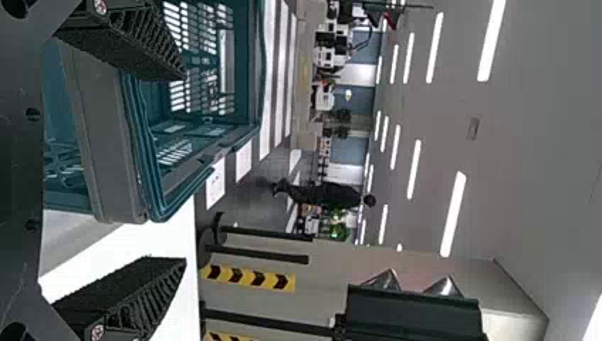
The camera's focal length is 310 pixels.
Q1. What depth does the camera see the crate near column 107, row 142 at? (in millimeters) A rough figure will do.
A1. 189

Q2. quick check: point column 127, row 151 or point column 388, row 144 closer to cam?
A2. point column 127, row 151

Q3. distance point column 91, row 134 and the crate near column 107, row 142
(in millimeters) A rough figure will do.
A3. 10

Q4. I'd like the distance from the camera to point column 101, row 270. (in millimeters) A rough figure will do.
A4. 387

